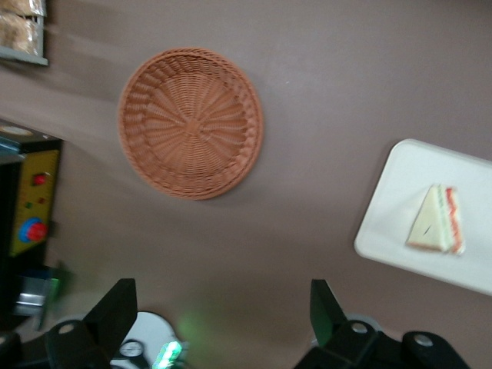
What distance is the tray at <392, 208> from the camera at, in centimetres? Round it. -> 64 centimetres
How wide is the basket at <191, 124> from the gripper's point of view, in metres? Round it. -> 0.29 metres
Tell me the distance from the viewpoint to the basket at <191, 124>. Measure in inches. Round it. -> 25 inches
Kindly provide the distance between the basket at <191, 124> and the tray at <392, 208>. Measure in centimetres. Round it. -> 47 centimetres
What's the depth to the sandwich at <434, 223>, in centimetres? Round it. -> 59 centimetres
